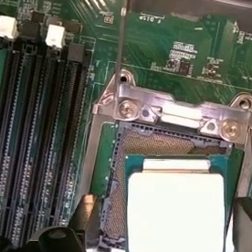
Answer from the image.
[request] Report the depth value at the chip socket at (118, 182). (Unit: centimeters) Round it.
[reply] 16 cm.
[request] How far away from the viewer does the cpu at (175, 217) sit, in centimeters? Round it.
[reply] 16 cm.
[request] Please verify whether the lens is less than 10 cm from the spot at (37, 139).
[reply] No.
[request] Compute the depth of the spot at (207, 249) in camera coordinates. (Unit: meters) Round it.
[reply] 0.16 m.
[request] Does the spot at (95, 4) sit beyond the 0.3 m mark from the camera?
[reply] No.
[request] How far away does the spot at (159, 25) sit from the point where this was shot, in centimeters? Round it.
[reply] 16 cm.
